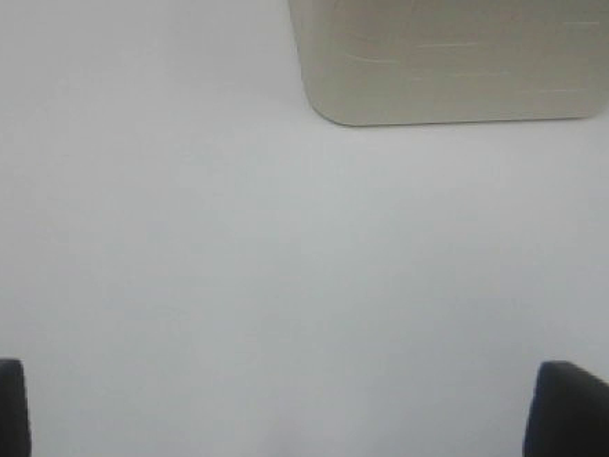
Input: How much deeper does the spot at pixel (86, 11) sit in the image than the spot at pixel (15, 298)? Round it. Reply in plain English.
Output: 5 in farther.
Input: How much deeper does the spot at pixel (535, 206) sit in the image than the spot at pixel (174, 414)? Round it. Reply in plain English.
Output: 4 in farther.
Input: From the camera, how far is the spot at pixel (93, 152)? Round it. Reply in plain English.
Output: It's roughly 17 in from the lens.
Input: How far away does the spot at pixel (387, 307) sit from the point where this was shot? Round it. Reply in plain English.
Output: It's roughly 15 in from the lens.
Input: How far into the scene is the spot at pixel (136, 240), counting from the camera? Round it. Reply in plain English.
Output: 15 in from the camera.
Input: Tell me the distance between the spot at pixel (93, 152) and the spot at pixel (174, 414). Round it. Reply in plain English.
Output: Straight line: 7 in.
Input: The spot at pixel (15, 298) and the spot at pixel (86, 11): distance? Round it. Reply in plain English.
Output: It's about 9 in.
